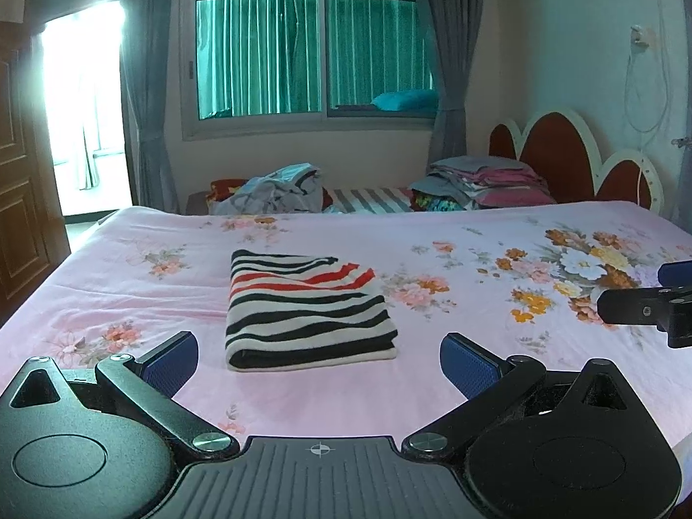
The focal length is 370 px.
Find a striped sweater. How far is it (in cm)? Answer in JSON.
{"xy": [297, 311], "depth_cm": 49.9}
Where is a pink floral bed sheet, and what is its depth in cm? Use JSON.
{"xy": [511, 278], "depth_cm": 66.3}
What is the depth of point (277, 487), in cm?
5.0
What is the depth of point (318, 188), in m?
1.918
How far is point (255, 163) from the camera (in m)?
2.203
